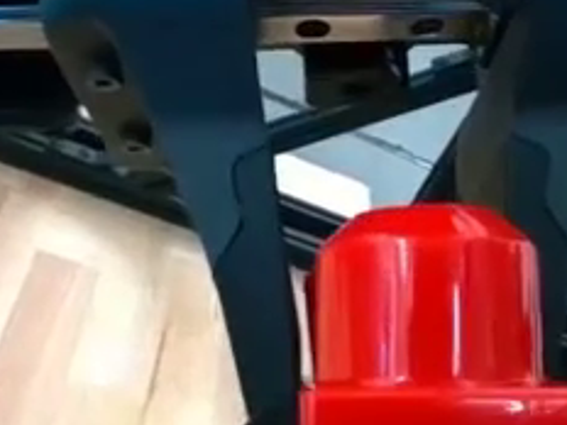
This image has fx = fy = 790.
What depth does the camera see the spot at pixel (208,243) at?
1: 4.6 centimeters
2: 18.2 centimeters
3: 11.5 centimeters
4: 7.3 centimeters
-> 3: 11.5 centimeters
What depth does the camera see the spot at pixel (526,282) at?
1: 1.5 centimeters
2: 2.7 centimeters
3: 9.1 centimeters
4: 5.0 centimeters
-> 3: 9.1 centimeters
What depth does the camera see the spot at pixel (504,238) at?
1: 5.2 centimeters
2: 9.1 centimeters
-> 2: 9.1 centimeters
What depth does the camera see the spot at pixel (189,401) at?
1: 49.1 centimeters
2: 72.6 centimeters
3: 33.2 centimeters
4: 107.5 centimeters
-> 1: 49.1 centimeters
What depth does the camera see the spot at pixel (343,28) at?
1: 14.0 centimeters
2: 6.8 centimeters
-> 1: 14.0 centimeters
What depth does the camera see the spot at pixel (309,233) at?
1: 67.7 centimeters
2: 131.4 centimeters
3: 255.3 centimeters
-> 1: 67.7 centimeters
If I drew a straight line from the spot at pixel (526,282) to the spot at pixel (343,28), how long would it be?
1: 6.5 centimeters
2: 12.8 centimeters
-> 1: 6.5 centimeters
